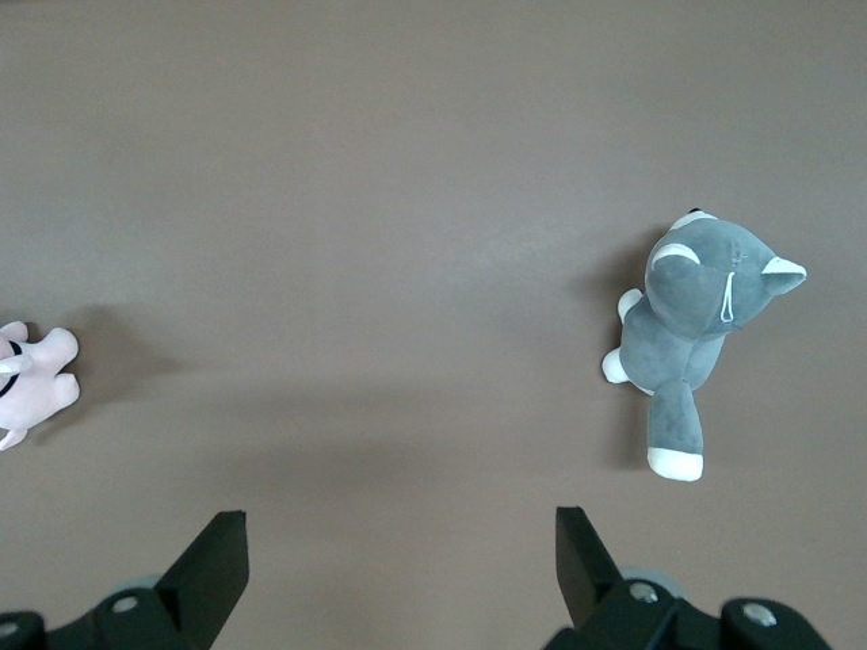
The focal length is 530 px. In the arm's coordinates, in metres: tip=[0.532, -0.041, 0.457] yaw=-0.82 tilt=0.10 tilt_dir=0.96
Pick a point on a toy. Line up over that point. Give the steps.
Toy: pixel (711, 276)
Going straight down, the gripper lands at: (432, 368)
Gap right in the picture ≈ 0.258 m
Gap up in the picture ≈ 0.095 m
Picture right, in the arm's axes = (cos(yaw), sin(yaw)) = (cos(-0.82), sin(-0.82)) = (0.682, -0.731)
Picture up, in the arm's axes = (-sin(yaw), cos(yaw)) = (0.731, 0.682)
Move = gap right * picture right + gap up * picture up = 0.258 * (0.682, -0.731) + 0.095 * (0.731, 0.682) = (0.245, -0.124) m
Target = tip + move = (0.532, -0.041) + (0.245, -0.124) = (0.777, -0.165) m
Distance to move = sqrt(0.245^2 + (-0.124)^2) = 0.275 m
Lined up before moving (within 0.02 m)? 0.275 >= 0.02, so no
